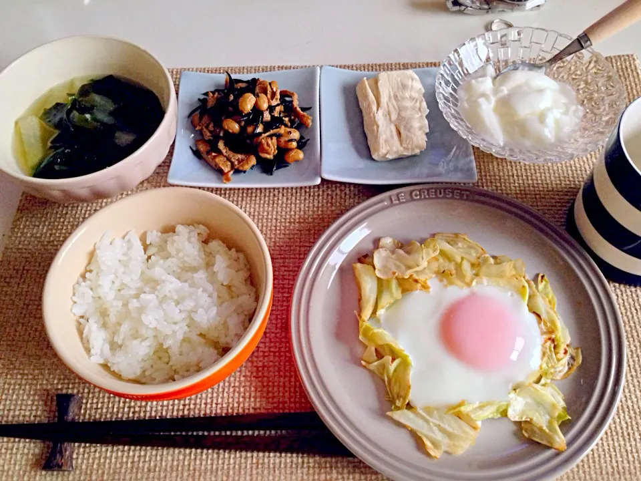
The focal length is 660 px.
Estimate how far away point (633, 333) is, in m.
0.377
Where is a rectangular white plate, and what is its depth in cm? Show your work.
Pixel: (356, 149)
Endpoints: (322, 115), (475, 170)
Size in pixels = sqrt((475 - 322)^2 + (170 - 115)^2) = 163 px
Real size: about 10.8 cm
Distance = focal length * real size / size in pixels = 660 * 10.8 / 163 = 43.7 cm
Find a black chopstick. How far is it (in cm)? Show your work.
Pixel: (222, 441)
Endpoints: (46, 439), (350, 455)
Size in pixels = sqrt((350 - 46)^2 + (455 - 439)^2) = 304 px
Real size: about 16.0 cm
Distance = focal length * real size / size in pixels = 660 * 16.0 / 304 = 34.7 cm
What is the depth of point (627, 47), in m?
0.503
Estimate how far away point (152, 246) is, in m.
0.388
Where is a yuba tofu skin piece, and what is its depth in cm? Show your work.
Pixel: (394, 114)
Endpoints: (388, 72), (399, 156)
Size in pixels = sqrt((399 - 388)^2 + (156 - 72)^2) = 85 px
Real size: about 5.7 cm
Distance = focal length * real size / size in pixels = 660 * 5.7 / 85 = 44.3 cm
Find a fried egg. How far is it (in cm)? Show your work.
Pixel: (465, 343)
Endpoints: (372, 320), (539, 349)
Size in pixels = sqrt((539 - 372)^2 + (349 - 320)^2) = 169 px
Real size: about 9.3 cm
Distance = focal length * real size / size in pixels = 660 * 9.3 / 169 = 36.3 cm
